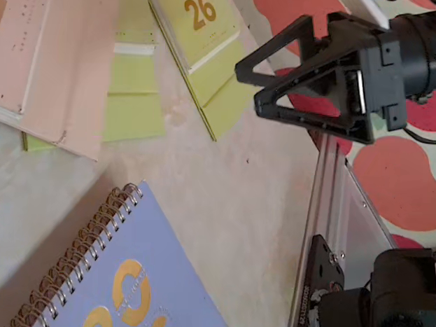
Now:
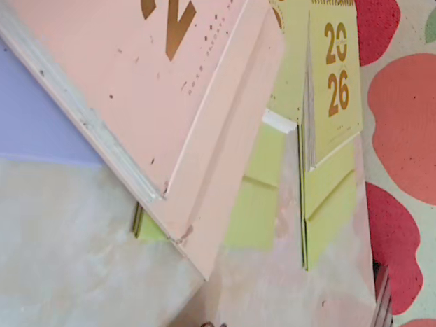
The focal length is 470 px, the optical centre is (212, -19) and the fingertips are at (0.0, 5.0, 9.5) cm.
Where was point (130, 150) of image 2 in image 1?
out of view
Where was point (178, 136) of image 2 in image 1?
[20, 77]
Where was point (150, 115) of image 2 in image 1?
out of view
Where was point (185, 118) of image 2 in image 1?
[23, 66]
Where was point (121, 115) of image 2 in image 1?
out of view
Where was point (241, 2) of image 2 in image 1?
out of view
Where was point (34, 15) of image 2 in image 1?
out of view
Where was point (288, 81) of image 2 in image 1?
[134, 18]
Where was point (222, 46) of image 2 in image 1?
[42, 14]
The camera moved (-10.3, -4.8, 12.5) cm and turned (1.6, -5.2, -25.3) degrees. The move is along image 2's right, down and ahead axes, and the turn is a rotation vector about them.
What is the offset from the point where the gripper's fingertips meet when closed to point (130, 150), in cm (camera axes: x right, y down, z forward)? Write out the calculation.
Same point in image 1: out of view, so can't triangulate
Estimated depth ~ 17.7 cm
Right of the camera ~ -3.1 cm
Down from the camera ~ 6.0 cm
Offset = (right, down, depth) - fingertips = (-3.1, 6.0, 17.7) - (0.0, 5.0, 9.5) = (-3.1, 1.0, 8.2) cm
Between the fingers? no
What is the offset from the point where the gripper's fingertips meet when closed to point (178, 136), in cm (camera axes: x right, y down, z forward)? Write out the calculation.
Same point in image 1: (20, 77)
Lens distortion: small
With the camera's turn undone = (20, 77) rotated by (-1.6, 5.2, 25.3) degrees = (42, 7)
Shift in x = 42 - 178 = -136 px
Pixels from centre = 42 - 212 = -170 px
Depth = (focal length * move right - pixels from centre * move ahead) / shift = (470 * (-10.3) - (-170) * 12.5) / (-136) = (-4841 - (-2125)) / (-136) = -2716 / (-136) = 20.0 cm
Right of the camera ~ -1.5 cm
Down from the camera ~ 6.2 cm
Offset = (right, down, depth) - fingertips = (-1.5, 6.2, 20.0) - (0.0, 5.0, 9.5) = (-1.5, 1.2, 10.5) cm
Between the fingers? no
